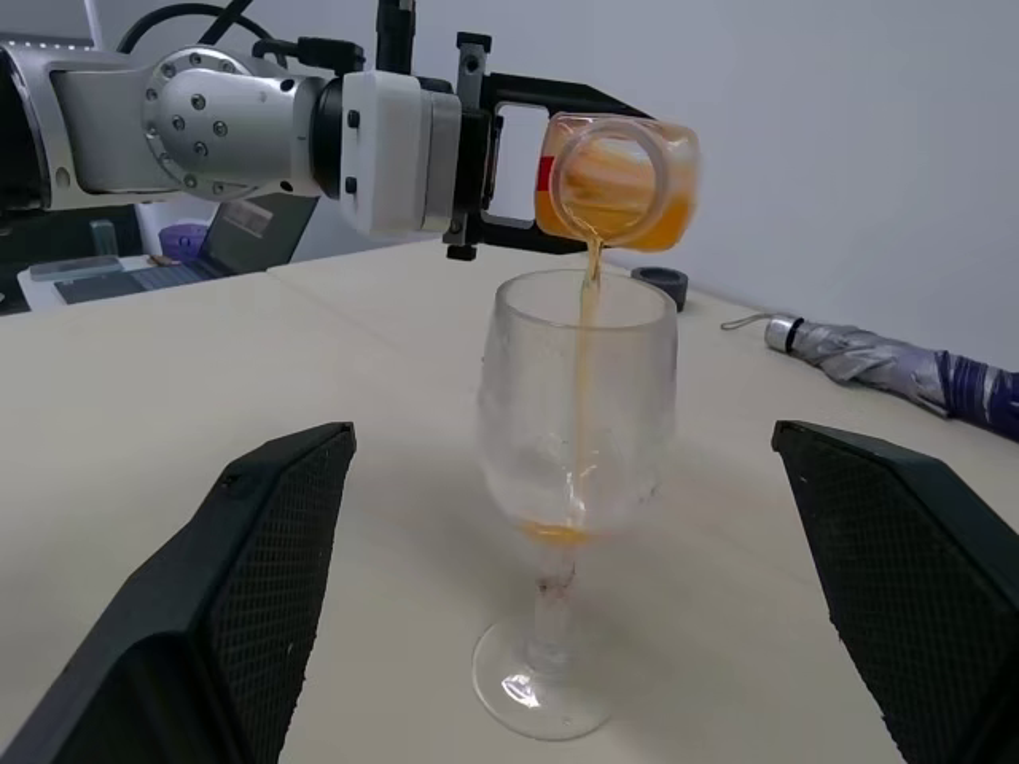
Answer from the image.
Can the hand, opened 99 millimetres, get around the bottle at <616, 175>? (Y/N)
Y
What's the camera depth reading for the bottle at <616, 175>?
That's 179 millimetres.
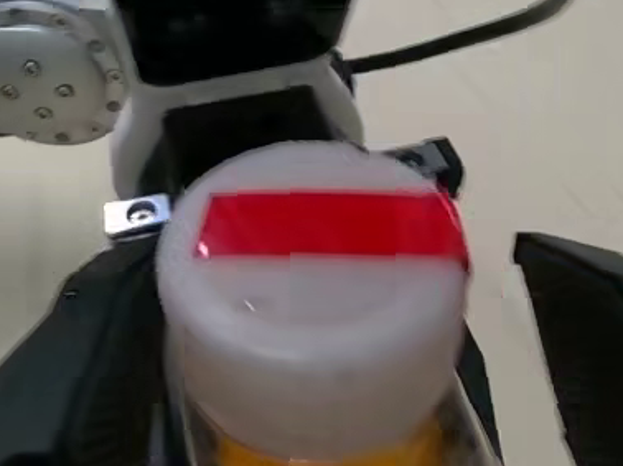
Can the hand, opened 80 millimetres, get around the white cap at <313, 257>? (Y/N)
Y
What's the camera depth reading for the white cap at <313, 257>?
That's 78 millimetres.
